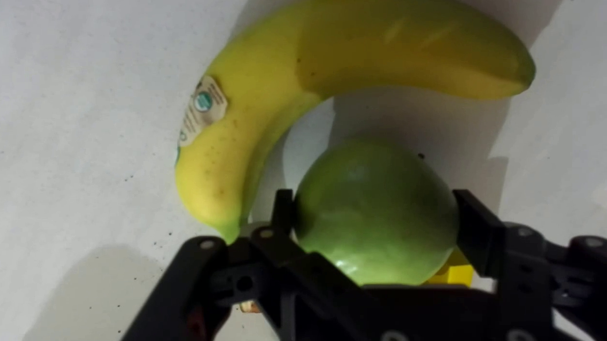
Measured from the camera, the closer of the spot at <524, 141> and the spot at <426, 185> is the spot at <426, 185>.
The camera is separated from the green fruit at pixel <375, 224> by 0.137 m.
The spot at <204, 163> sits 0.146 m from the camera.
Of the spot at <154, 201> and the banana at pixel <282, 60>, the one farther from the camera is the spot at <154, 201>.
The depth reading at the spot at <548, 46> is 0.186 m.
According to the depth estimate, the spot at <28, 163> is 0.168 m from the camera.
